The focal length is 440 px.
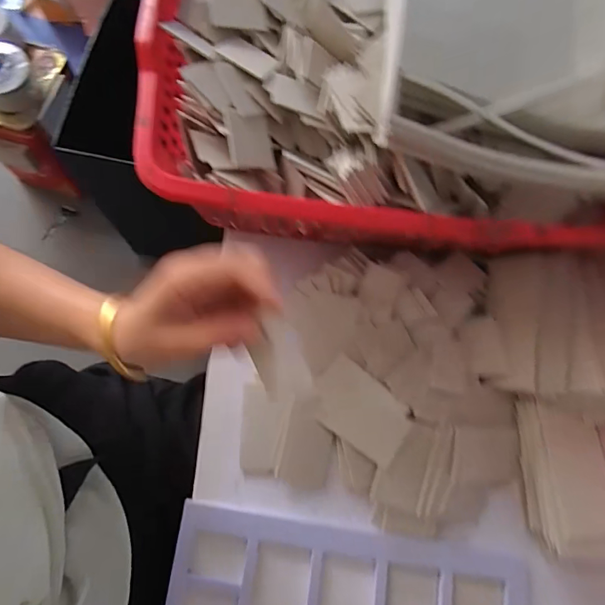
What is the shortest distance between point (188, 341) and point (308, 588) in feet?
1.036

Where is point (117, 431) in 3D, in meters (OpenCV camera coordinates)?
(-0.214, 0.145, 0.489)

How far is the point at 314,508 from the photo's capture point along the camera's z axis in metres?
0.459

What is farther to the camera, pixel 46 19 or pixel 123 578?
pixel 46 19

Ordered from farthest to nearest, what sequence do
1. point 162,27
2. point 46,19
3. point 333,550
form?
point 46,19 → point 333,550 → point 162,27

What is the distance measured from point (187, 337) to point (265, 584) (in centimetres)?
30.7

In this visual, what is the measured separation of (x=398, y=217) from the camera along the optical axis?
1.192ft

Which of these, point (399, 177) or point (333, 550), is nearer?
point (399, 177)

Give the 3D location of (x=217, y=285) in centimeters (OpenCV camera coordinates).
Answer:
(-5.4, -1.1, 26.3)

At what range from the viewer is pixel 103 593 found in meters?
0.368

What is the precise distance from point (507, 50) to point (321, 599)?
22.06 inches

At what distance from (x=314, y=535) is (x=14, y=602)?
0.899 ft

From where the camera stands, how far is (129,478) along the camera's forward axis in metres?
0.492

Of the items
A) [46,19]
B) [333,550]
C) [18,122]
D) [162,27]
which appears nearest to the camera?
[162,27]

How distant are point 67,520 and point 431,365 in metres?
0.361

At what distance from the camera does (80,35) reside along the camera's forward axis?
4.284 feet

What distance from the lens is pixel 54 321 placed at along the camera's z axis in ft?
1.018

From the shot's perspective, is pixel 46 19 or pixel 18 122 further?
pixel 46 19

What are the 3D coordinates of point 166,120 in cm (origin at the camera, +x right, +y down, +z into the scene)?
(-13.2, -17.5, 40.2)

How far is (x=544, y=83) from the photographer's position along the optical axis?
0.360m

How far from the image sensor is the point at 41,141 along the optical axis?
998 millimetres

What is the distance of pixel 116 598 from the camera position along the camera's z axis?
0.393 metres

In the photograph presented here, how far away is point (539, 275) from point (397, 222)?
0.204m
